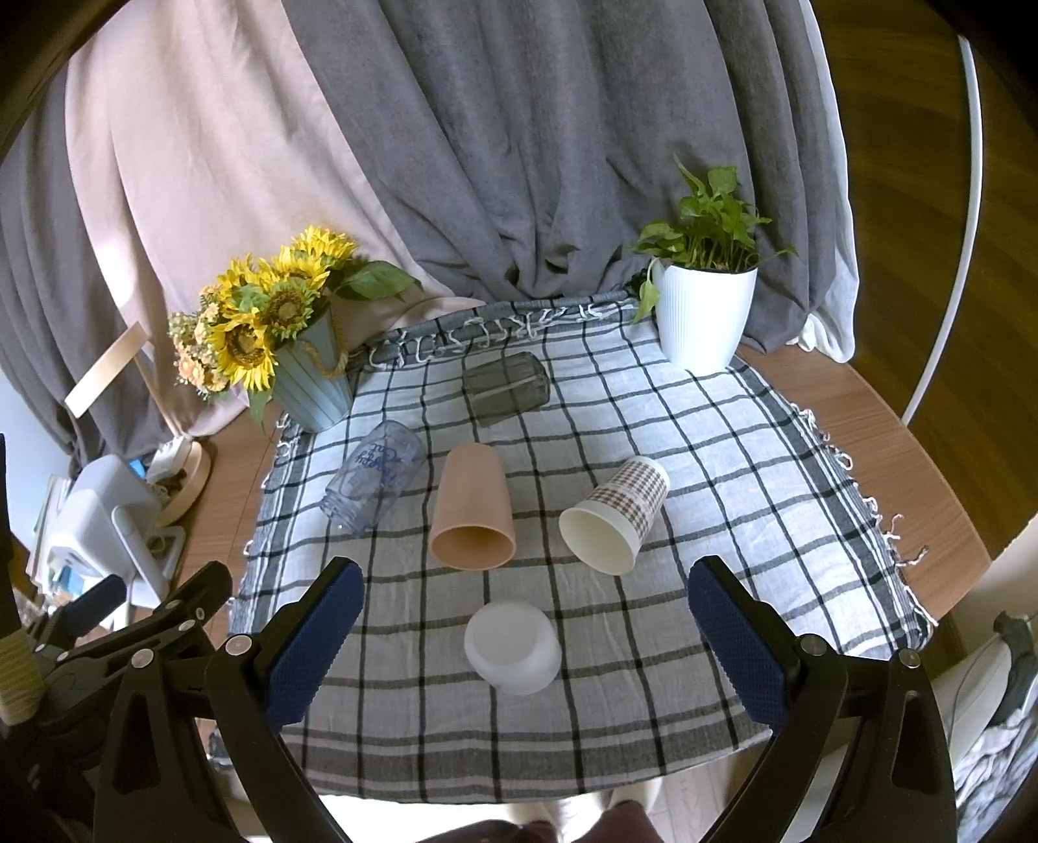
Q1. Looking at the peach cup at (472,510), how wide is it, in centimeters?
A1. Looks like 6.6 cm.

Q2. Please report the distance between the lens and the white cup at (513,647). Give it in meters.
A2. It's roughly 0.241 m from the lens.

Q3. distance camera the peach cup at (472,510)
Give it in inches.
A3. Approximately 12.6 in.

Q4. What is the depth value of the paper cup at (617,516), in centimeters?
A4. The depth is 29.6 cm.

